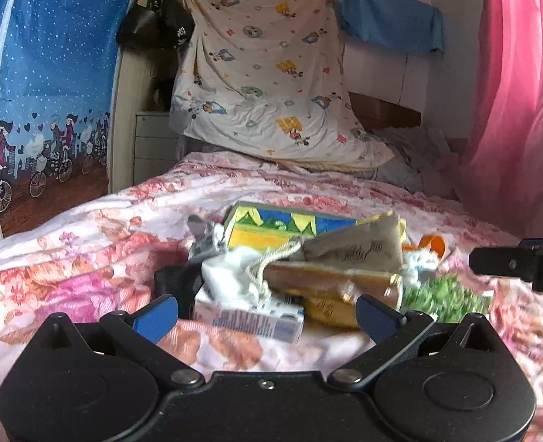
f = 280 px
Ranking point 272,72 and point 234,134 by distance from the camera, which comes out farther?
A. point 234,134
B. point 272,72
Answer:
B
Ranking point 371,256 and point 353,220 by distance from the camera, which comes out farther?
A. point 353,220
B. point 371,256
Answer:
A
What's the camera depth reading for point 468,124?
A. 2.01m
B. 1.33m
Answer:
B
What's the depth to point 303,17?
A. 1.51m
B. 1.00m
C. 0.44m
D. 0.66m
Answer:
A
Is point 462,49 nearer than 3m to the camera or not?
A. No
B. Yes
Answer:
B
distance from point 353,220 to point 462,49?
A. 0.70m
B. 1.12m
C. 0.44m
D. 1.80m
Answer:
D
